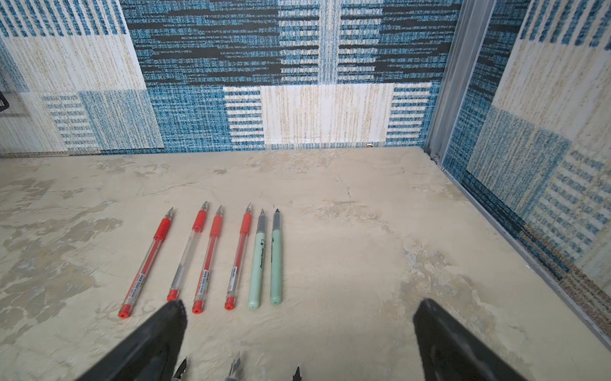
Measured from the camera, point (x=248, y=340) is 20.1cm away.
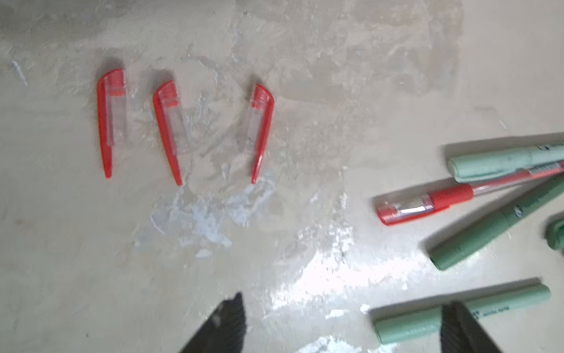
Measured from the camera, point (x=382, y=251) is 23.6cm away.
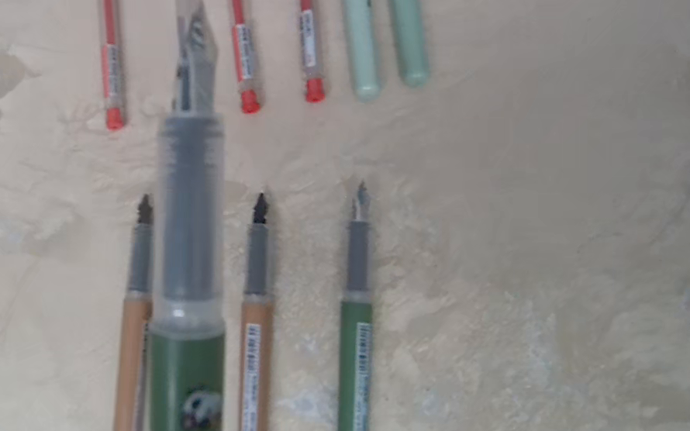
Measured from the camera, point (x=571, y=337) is 23.0cm away.
